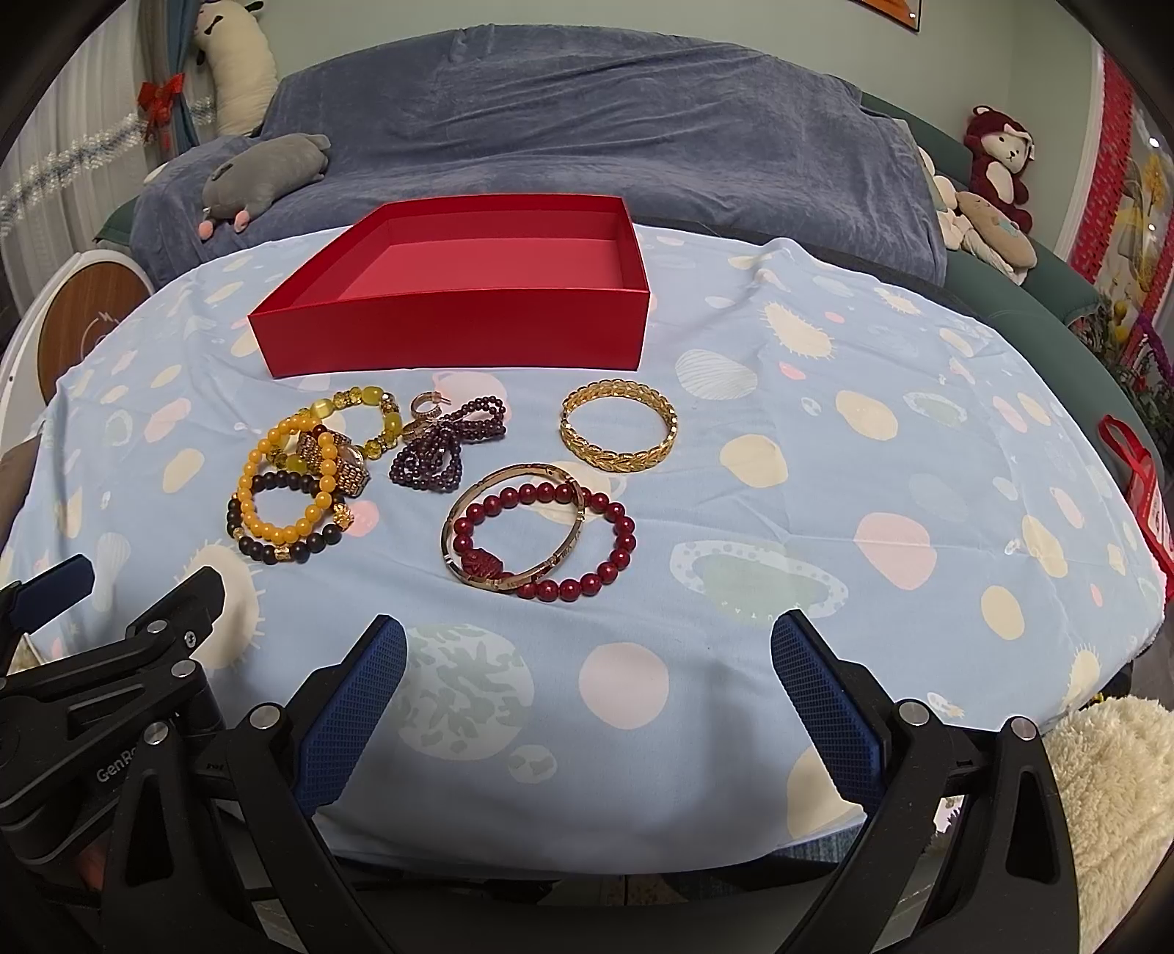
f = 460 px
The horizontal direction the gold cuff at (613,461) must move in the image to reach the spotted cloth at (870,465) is right.
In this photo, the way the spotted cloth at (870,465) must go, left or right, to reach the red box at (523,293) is left.
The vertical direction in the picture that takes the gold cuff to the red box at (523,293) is up.
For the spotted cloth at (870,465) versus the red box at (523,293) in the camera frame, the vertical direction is down.
